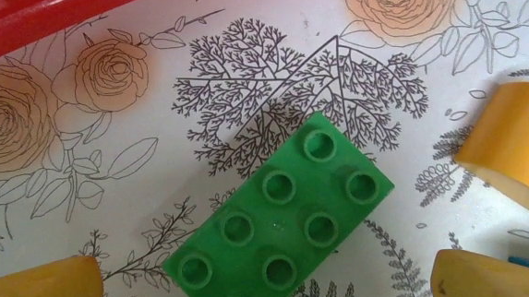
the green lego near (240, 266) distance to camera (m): 0.099
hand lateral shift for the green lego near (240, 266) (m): left by 0.007
